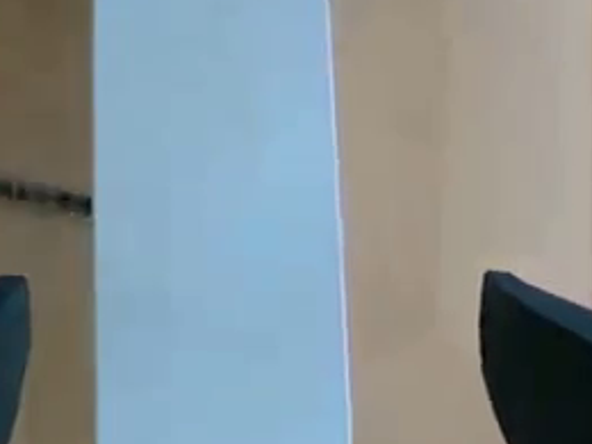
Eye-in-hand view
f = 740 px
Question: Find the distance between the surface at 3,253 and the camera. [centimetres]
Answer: 16.7 centimetres.

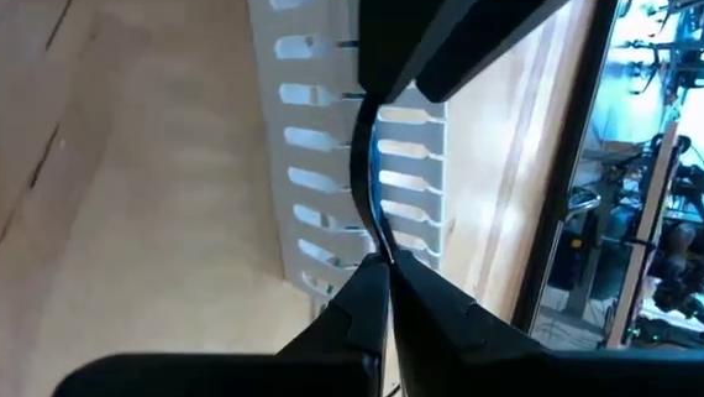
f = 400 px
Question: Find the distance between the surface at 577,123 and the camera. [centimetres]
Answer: 43.0 centimetres.

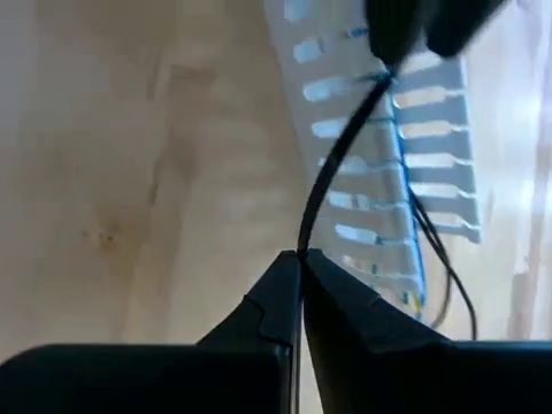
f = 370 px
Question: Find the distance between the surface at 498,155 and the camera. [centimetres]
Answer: 22.9 centimetres.

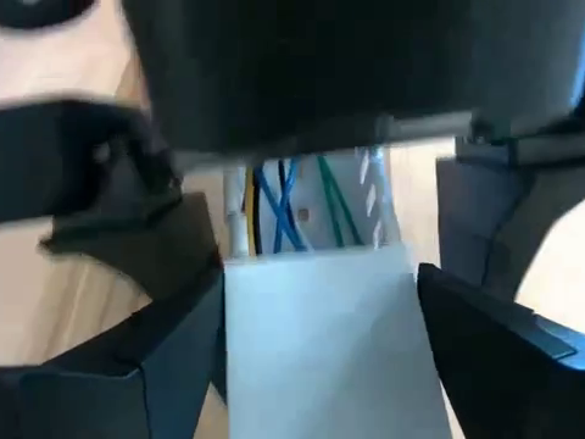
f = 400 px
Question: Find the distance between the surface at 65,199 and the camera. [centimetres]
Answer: 6.7 centimetres.

